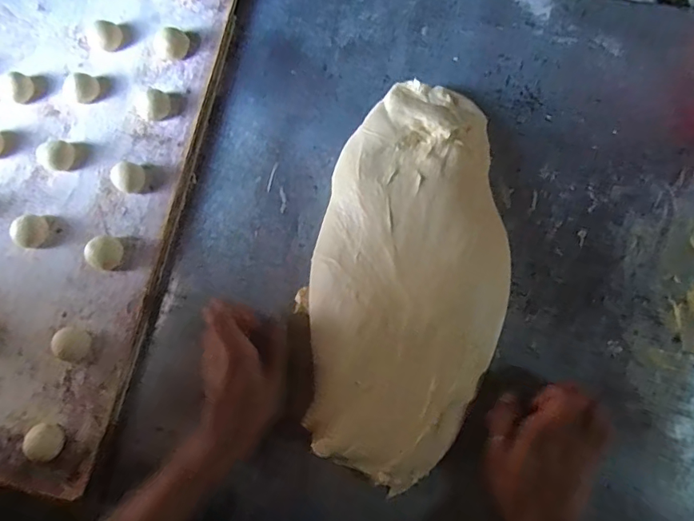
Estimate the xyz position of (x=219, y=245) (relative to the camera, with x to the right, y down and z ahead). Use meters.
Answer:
(-0.134, -0.015, 0.498)

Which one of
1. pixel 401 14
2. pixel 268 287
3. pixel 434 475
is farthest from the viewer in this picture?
pixel 401 14

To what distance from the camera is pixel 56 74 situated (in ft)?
1.75

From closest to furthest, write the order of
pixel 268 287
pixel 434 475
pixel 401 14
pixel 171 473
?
pixel 171 473
pixel 434 475
pixel 268 287
pixel 401 14

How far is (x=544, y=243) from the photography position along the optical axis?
1.570ft

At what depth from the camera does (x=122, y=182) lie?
1.616 feet

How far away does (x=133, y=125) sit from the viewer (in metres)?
0.51

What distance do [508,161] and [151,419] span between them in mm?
449

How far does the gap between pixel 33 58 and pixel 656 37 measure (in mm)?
694

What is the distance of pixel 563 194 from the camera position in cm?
48.4

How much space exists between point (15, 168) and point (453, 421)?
1.725ft

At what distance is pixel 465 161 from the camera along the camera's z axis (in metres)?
0.46

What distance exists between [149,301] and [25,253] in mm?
139

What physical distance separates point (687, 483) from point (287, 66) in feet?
1.87

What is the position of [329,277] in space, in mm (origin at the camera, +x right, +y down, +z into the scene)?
(-16, 16, 451)

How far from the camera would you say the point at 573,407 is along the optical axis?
0.40 m

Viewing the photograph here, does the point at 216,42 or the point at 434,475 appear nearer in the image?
the point at 434,475

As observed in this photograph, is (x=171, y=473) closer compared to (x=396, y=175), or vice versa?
(x=171, y=473)

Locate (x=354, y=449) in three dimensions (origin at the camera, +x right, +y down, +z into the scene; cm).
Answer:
(0.7, 16.7, 42.0)

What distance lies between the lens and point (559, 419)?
39.8 centimetres

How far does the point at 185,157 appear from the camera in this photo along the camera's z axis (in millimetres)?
508

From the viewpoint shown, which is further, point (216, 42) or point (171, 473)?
point (216, 42)

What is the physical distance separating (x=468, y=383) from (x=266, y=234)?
0.814 ft
